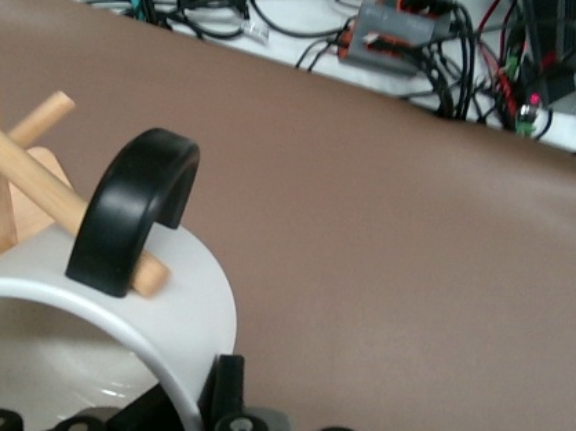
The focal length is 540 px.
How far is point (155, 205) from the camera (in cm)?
12.6
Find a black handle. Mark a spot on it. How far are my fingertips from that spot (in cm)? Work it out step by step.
Where the fingertips would meet: pixel (205, 404), depth ≈ 16.4 cm
Black handle: pixel (144, 189), depth ≈ 12.6 cm
Forward = object depth - fingertip depth = 12.6 - 16.4 = -3.8 cm
Right of the fingertips ≈ -1.2 cm
Down from the fingertips ≈ -6.5 cm
Distance = √(forward² + right² + down²) = √((-3.8)² + (-1.2)² + (-6.5)²) = 7.6 cm
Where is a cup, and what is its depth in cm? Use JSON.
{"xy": [18, 338], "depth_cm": 19.0}
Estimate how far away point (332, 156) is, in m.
0.56
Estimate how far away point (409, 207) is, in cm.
57.8
